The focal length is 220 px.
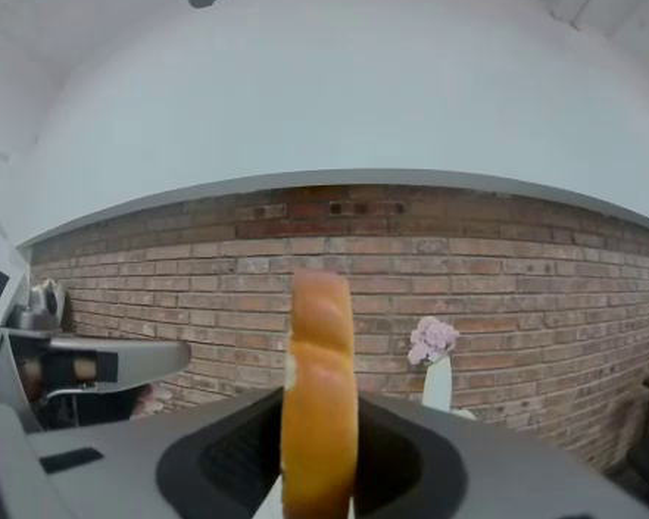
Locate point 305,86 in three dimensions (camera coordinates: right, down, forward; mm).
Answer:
(-55, -504, 566)

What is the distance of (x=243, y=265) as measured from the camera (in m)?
0.666

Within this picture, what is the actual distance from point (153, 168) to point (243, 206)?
1.055ft

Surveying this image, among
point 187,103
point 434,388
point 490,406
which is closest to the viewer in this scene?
point 434,388

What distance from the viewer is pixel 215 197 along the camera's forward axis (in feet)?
2.334

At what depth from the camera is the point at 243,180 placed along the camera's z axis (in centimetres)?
57.2

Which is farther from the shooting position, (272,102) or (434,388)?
(272,102)

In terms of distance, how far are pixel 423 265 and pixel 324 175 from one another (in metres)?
0.364

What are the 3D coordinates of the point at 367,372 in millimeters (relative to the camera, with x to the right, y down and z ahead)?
(121, 319, 574)

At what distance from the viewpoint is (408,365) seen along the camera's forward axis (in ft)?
1.846

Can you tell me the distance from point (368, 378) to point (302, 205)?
1.794ft

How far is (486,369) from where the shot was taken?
0.529 metres

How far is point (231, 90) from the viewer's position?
0.589 meters

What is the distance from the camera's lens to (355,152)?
20.68 inches

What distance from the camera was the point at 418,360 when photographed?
492 mm

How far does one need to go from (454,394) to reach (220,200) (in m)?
0.965

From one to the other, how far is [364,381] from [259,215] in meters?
0.590

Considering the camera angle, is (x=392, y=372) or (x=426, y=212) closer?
(x=392, y=372)

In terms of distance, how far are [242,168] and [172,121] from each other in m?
0.362

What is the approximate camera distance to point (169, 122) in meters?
0.601

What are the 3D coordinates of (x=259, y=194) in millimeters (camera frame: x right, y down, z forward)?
(-206, -209, 691)

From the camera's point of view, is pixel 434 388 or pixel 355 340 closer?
pixel 434 388

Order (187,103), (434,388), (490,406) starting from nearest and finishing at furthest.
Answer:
1. (434,388)
2. (490,406)
3. (187,103)
